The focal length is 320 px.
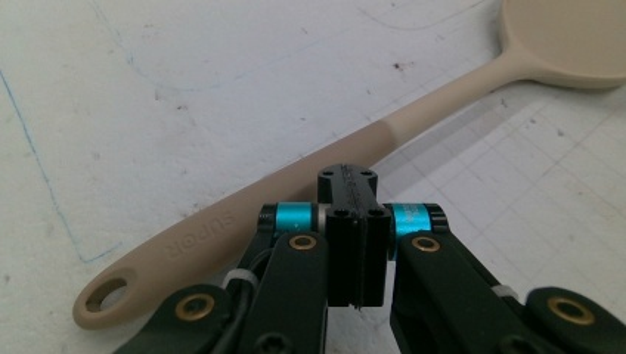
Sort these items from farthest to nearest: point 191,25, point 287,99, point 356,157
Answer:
point 191,25 > point 287,99 > point 356,157

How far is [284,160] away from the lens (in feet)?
0.457

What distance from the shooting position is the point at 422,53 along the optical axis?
182 millimetres

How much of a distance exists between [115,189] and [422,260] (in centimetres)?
11.8

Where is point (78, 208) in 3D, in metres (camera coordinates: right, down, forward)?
(-0.090, 0.012, 0.122)

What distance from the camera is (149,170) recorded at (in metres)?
0.132

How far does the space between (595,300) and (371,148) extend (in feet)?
0.333

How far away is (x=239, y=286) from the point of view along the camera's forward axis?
6.3cm

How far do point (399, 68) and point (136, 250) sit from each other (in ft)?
0.496

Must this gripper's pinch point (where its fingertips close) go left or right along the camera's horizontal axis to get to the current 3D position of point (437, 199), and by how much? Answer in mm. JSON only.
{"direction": "right", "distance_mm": 43}

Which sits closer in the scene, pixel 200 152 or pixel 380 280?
pixel 380 280

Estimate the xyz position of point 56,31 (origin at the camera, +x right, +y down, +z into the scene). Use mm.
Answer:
(-137, -78, 169)

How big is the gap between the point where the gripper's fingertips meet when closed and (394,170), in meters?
0.039

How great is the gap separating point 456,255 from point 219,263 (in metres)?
0.065

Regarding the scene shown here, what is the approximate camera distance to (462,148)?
0.491 ft

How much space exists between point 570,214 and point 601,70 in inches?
3.54

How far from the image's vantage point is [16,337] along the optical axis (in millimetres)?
100

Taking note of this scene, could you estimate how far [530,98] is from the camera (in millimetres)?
170

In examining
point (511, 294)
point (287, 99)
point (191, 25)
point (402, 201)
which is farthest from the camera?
point (191, 25)

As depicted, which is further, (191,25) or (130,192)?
(191,25)

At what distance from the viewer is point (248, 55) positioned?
6.73 inches

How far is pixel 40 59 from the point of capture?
0.159 metres

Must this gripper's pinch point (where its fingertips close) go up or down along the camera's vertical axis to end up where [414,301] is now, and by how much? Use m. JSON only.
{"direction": "down", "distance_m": 0.018}

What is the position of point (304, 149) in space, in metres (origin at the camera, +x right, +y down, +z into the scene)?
(-0.004, -0.012, 0.143)

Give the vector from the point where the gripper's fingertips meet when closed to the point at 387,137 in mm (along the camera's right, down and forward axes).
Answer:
(18, -22, 5)

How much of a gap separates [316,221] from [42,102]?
14.8 centimetres
